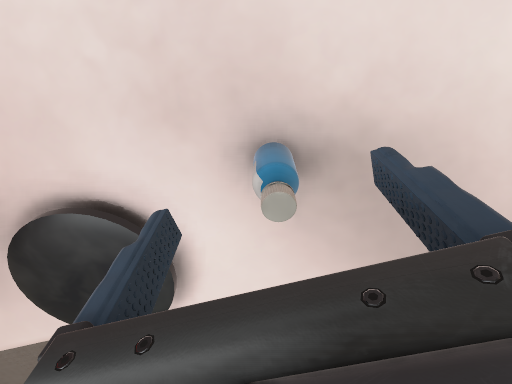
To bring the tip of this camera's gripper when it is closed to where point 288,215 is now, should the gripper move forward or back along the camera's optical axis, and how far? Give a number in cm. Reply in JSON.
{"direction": "forward", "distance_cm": 3.5}

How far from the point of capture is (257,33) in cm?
21.1

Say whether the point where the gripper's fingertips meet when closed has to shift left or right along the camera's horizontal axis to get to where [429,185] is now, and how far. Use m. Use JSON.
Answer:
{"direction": "right", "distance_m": 0.055}

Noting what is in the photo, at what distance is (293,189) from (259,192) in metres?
0.025

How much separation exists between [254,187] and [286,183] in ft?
0.100

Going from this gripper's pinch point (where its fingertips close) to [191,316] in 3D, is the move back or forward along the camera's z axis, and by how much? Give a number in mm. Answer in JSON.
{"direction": "back", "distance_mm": 87}

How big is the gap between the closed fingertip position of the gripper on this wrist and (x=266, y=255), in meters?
0.176

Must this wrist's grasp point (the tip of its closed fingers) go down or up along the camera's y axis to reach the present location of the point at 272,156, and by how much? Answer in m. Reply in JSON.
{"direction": "up", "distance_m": 0.030}

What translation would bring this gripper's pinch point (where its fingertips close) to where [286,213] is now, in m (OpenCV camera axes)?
(0.014, 0.012, 0.034)

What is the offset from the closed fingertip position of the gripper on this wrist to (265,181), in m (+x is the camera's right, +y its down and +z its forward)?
(0.000, -0.010, 0.051)

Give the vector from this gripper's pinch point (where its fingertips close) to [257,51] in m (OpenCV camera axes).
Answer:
(-0.006, -0.111, 0.065)

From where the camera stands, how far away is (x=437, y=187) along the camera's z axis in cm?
9.8

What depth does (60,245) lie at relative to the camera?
10.58 inches

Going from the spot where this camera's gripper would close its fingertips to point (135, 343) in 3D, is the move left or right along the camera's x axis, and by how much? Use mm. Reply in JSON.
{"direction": "left", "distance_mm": 34}

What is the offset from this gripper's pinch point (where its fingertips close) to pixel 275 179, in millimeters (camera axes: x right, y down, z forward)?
(7, -11, 48)

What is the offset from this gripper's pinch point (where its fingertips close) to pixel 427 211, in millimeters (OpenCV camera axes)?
(50, 4, -59)

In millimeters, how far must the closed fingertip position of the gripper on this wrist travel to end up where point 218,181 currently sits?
126

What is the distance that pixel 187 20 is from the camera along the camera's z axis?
0.681ft

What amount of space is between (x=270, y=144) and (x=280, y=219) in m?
0.081

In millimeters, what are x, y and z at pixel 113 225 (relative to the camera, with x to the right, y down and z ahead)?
(-133, 31, 261)
